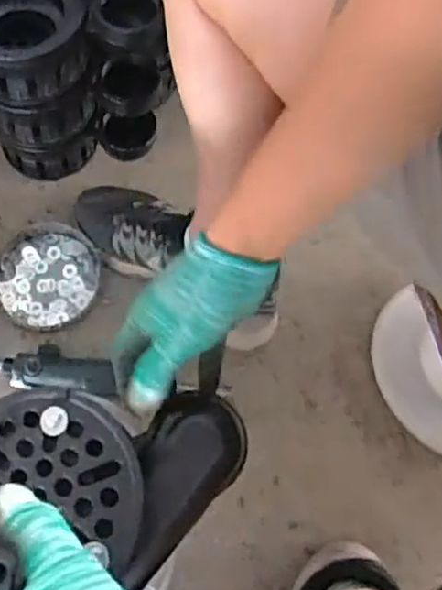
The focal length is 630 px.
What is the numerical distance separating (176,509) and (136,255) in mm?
342

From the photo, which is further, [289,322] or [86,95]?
[289,322]

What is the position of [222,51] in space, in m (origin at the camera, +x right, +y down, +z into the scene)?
(0.002, -0.205, 0.513)

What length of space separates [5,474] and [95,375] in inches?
12.12

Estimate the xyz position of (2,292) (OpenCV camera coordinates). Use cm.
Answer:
(-27.2, -0.4, 77.0)

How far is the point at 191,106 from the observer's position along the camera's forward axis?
539mm

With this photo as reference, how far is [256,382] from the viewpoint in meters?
0.799

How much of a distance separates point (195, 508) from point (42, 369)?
303 mm

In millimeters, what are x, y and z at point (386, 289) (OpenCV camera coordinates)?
(202, -15, 845)

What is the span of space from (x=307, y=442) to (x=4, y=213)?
0.471m

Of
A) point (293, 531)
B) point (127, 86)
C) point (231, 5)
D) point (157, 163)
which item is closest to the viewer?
point (231, 5)

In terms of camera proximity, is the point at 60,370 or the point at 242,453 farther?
the point at 60,370

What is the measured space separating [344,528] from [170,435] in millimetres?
339

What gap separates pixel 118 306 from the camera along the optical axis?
0.792 meters

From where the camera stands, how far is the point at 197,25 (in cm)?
49.6

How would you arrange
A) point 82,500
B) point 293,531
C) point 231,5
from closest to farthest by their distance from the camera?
point 82,500, point 231,5, point 293,531

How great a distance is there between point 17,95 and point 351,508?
0.577 m

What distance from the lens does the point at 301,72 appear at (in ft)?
1.739

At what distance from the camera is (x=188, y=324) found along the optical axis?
45.1cm

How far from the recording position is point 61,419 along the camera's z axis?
449mm

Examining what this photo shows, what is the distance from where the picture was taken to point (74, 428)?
45.0cm

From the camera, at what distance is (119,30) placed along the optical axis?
609 millimetres
